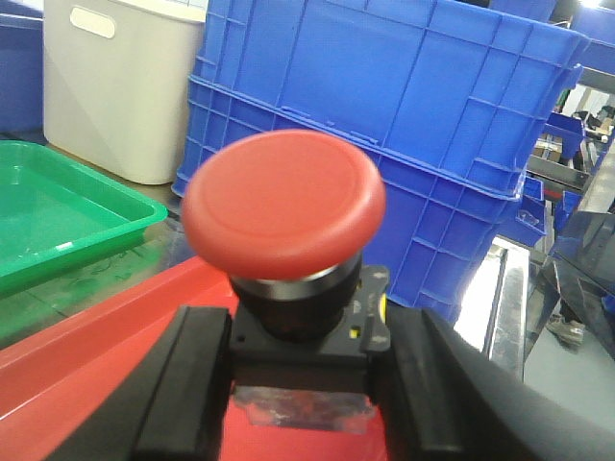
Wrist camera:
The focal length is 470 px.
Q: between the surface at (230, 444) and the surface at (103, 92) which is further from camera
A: That's the surface at (103, 92).
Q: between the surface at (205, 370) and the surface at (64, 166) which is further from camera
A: That's the surface at (64, 166).
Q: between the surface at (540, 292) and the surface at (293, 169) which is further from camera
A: That's the surface at (540, 292).
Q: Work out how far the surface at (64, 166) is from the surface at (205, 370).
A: It comes to 582 mm.
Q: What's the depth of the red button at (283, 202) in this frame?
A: Estimated at 82 mm.
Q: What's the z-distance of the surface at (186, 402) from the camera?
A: Roughly 85 mm from the viewpoint.
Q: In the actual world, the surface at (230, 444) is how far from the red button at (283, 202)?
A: Close to 286 mm.
